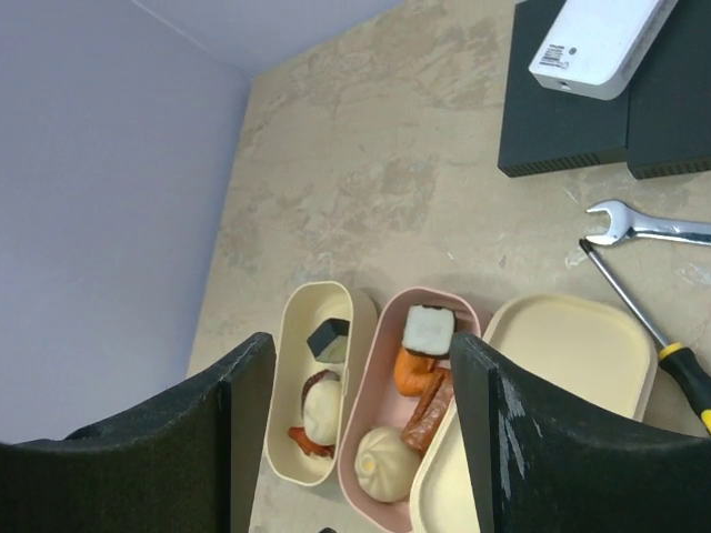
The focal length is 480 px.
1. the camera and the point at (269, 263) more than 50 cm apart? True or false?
true
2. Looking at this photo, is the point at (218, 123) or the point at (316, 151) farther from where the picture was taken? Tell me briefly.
The farther one is the point at (218, 123).
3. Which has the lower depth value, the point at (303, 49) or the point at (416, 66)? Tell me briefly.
That's the point at (416, 66).
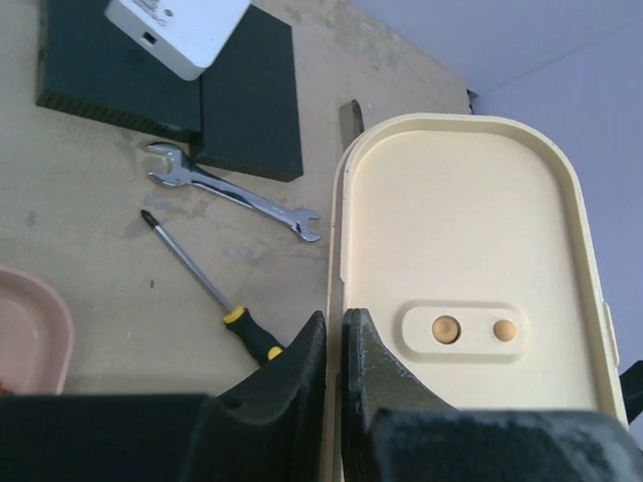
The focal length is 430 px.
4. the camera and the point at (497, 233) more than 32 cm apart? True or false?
false
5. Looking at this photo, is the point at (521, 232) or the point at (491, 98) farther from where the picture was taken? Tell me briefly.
The farther one is the point at (491, 98).
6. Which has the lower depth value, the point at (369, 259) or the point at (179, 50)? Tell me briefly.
That's the point at (369, 259).
